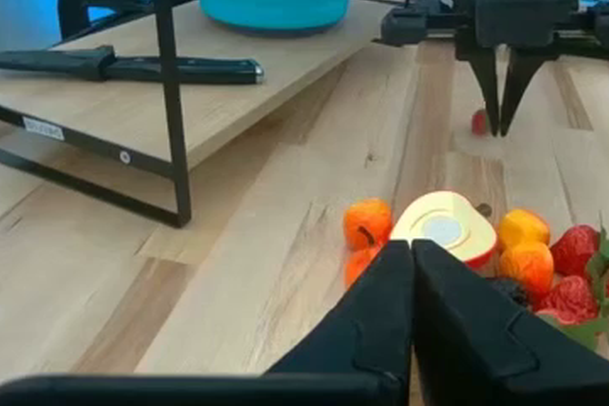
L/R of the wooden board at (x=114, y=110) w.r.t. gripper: Left.
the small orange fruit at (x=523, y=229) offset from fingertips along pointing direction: 19 cm.
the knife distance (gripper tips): 36 cm.
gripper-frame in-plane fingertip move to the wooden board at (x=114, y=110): Left by 18 cm, down by 3 cm.
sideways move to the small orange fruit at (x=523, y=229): Right by 8 cm.
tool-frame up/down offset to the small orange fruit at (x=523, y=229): Down by 9 cm.
